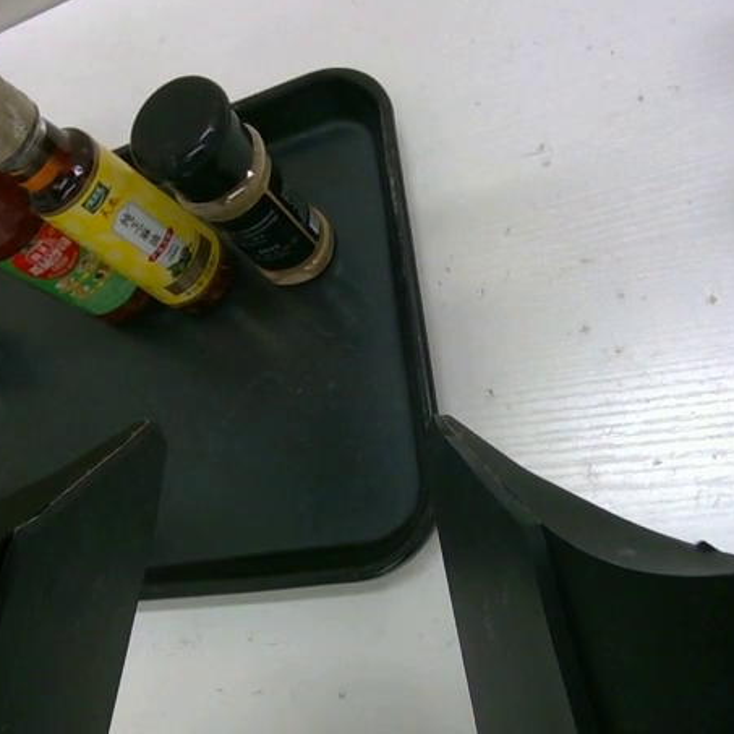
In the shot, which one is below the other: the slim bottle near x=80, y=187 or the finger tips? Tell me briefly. In the shot, the finger tips are below the slim bottle near x=80, y=187.
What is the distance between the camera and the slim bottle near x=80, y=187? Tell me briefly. Looks like 24.0 cm.
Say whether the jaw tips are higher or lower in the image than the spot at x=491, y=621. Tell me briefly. The jaw tips are higher in the image.
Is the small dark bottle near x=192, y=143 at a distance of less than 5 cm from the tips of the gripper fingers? no
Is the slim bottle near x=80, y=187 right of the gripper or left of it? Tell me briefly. Left for the slim bottle near x=80, y=187.
